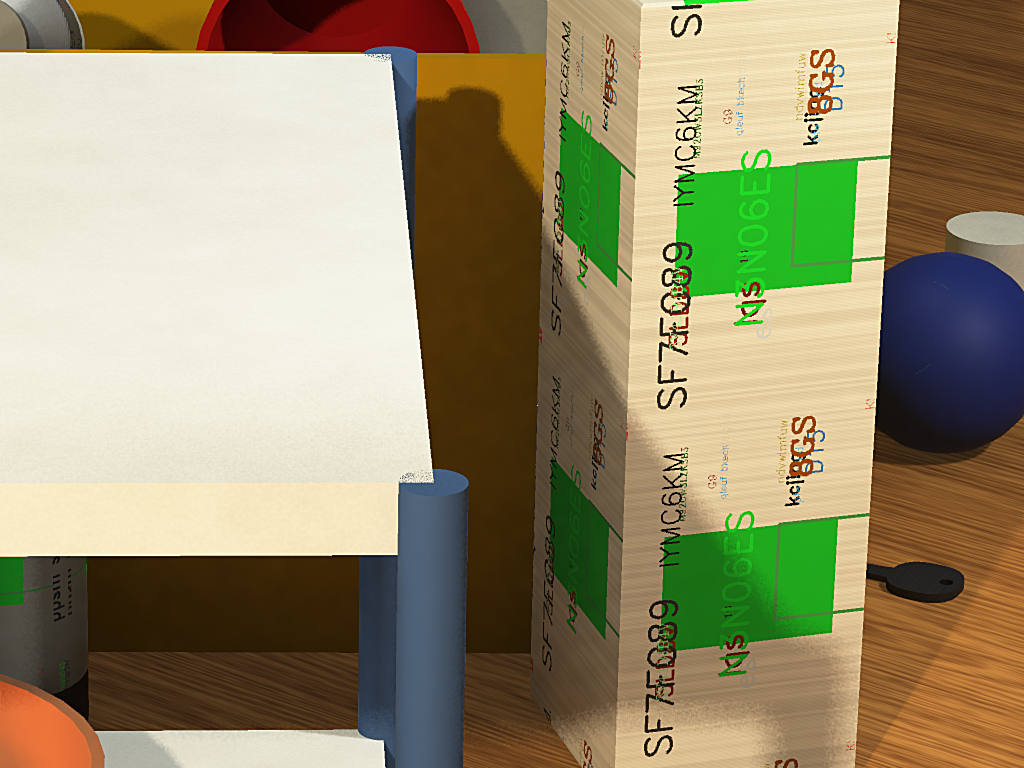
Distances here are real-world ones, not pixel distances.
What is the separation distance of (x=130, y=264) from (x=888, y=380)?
17.30 inches

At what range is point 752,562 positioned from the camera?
1.04 meters

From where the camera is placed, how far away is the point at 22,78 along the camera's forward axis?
97.0cm

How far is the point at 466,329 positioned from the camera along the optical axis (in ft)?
3.62

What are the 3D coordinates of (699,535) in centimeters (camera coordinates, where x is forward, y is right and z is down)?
(102.9, 4.6, 3.8)

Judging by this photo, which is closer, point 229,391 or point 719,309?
point 229,391

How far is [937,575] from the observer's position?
1185mm

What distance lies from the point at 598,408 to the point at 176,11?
0.49 meters

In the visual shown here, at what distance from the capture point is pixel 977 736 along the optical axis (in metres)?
1.10

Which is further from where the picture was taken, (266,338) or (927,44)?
(927,44)

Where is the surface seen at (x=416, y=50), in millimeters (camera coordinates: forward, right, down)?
(1213, -28, -97)

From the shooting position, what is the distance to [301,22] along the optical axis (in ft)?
4.06

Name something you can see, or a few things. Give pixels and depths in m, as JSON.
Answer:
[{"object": "ball", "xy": [949, 353], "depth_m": 1.241}]

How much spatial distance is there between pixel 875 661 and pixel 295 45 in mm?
258

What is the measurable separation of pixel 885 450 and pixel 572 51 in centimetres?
29.1

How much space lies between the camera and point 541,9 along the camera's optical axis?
123.4cm

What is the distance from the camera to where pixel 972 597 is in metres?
1.18

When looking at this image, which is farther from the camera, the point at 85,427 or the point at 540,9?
the point at 540,9
